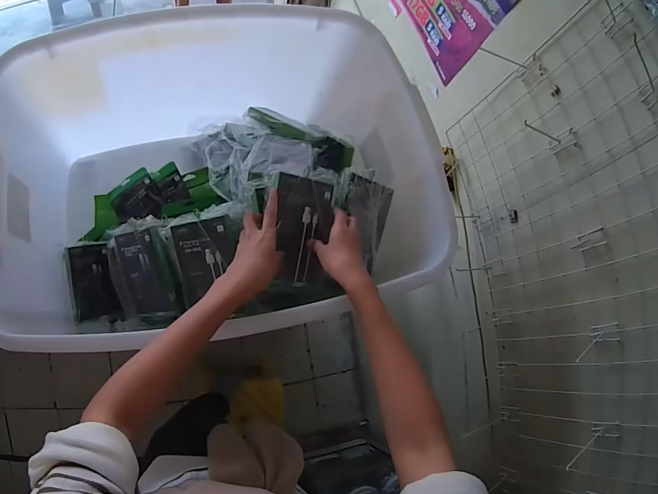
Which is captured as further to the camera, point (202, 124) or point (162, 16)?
point (202, 124)

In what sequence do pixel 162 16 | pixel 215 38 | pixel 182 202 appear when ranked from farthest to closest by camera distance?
pixel 182 202, pixel 215 38, pixel 162 16

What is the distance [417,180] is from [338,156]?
0.791 ft

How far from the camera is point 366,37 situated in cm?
61.1

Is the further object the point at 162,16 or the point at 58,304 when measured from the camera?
the point at 58,304

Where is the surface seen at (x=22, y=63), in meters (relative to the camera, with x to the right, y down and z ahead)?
(-0.495, -0.314, 0.431)

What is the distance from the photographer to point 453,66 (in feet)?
2.88

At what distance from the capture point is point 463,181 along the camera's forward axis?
0.94 metres

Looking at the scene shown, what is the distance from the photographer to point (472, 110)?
33.10 inches

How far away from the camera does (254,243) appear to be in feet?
1.52

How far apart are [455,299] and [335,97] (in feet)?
2.08

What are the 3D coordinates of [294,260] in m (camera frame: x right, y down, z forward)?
(-0.050, 0.020, 0.554)

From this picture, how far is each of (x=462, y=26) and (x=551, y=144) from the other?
0.37 m

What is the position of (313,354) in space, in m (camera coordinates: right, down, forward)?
(-0.060, 0.504, 1.755)

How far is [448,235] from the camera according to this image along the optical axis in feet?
1.85

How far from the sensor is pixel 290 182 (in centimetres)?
53.9

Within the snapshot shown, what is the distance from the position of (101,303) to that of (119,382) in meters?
0.44

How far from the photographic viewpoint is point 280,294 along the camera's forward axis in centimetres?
55.6

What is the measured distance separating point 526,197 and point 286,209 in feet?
1.79

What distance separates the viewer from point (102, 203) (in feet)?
2.41

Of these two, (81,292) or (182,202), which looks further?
(182,202)

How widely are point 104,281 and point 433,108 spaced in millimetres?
942

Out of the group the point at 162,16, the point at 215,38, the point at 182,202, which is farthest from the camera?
the point at 182,202
